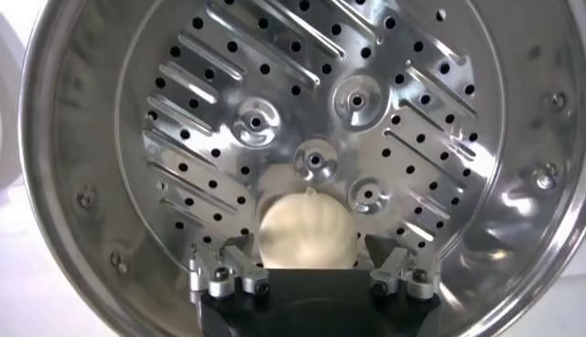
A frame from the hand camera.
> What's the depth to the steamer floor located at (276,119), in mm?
214
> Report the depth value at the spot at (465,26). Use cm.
19.5
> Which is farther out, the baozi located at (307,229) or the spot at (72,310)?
spot at (72,310)
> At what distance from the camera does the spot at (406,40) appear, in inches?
7.8
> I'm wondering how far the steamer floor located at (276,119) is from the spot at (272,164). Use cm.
3.3
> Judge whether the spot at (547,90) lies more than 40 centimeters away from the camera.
no
